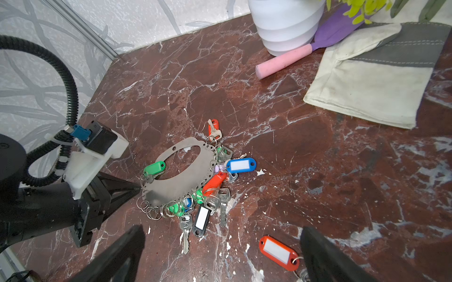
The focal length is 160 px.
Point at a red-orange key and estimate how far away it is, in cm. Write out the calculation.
Position in the image: (272, 248)
Edges: (274, 261), (284, 245)
Apparent span = √((284 - 274)² + (261 - 245)²) = 19 px
Actual span ≈ 2.3 cm
Distance from the camera = focal length × actual span / apparent span = 160 × 2.3 / 19 = 19.4 cm
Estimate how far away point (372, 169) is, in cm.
19.7
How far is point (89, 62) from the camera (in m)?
0.683
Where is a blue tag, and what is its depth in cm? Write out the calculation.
Position in the image: (240, 165)
Edges: (226, 167), (256, 163)
Apparent span = √((256 - 226)² + (167 - 163)²) = 30 px
Actual span ≈ 4.9 cm
Distance from the camera = focal length × actual span / apparent span = 160 × 4.9 / 30 = 26.1 cm
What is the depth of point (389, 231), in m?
0.171
